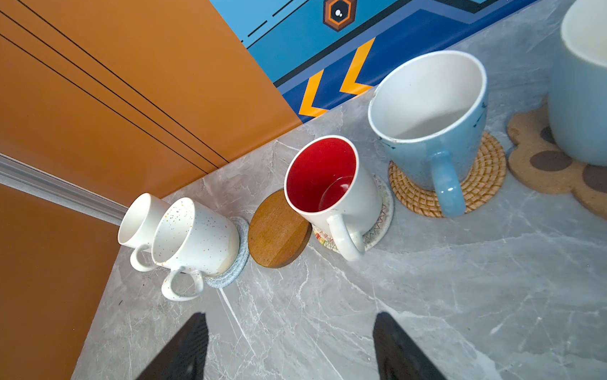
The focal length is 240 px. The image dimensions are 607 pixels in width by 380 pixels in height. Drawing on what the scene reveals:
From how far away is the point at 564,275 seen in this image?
188 millimetres

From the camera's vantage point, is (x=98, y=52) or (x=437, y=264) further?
(x=98, y=52)

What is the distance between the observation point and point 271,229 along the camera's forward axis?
0.35 meters

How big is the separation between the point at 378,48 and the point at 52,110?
579 mm

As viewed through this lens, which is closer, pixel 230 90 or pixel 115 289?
pixel 230 90

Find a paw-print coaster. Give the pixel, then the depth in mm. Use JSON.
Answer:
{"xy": [553, 172], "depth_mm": 212}

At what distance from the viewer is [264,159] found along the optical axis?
1.481 feet

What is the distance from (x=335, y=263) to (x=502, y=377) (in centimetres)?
15.7

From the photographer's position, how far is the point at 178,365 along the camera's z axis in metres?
0.07

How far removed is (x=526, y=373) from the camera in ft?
0.58

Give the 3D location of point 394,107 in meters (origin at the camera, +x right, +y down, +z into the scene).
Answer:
(0.084, -0.073, 0.228)

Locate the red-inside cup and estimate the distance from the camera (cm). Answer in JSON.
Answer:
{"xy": [330, 187], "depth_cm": 30.9}

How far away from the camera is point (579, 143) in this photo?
7.37 inches

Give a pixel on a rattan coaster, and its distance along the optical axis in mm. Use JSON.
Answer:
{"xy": [486, 176], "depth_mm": 239}

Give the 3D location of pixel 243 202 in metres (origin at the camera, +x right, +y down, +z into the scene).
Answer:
(-0.110, 0.020, 0.430)

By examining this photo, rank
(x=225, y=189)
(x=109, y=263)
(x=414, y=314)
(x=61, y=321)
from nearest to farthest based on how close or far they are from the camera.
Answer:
(x=414, y=314) < (x=225, y=189) < (x=61, y=321) < (x=109, y=263)

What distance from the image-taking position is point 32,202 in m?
0.55

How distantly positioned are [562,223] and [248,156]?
17.07 inches

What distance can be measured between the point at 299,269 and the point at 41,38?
1.556ft

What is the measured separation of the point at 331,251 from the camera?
0.30 metres
